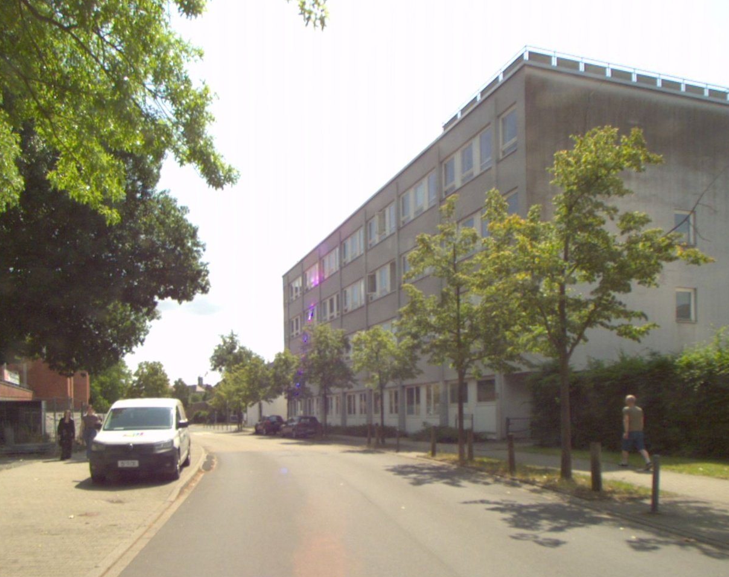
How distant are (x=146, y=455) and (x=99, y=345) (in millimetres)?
18170

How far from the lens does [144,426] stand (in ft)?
40.6

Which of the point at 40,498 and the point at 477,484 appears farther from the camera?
the point at 477,484

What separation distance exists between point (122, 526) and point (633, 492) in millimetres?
8645

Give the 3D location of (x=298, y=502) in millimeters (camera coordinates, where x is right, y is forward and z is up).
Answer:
(-1199, 9124, -3749)

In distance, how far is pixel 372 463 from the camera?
15.8m

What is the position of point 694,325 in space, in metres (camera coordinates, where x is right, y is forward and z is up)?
(14.85, 27.70, -2.01)

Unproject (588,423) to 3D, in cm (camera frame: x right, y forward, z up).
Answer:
(711, 1839, -446)

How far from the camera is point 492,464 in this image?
48.1 ft

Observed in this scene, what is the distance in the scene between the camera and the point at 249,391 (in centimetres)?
4547

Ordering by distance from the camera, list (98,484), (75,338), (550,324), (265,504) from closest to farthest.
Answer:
(265,504)
(98,484)
(550,324)
(75,338)

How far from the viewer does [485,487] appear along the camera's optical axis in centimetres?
1112

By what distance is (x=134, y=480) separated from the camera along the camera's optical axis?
9.75 m

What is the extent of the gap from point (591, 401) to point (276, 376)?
23.0 meters

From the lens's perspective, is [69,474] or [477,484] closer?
[477,484]

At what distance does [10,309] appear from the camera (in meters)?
21.8

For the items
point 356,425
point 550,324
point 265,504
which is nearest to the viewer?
point 265,504

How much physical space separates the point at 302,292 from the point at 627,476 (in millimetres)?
42835

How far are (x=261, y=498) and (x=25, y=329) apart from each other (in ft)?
56.7

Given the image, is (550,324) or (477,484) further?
(550,324)

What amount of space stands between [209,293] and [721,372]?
18975 millimetres

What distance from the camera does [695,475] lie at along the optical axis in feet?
39.8

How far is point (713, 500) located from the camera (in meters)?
9.35
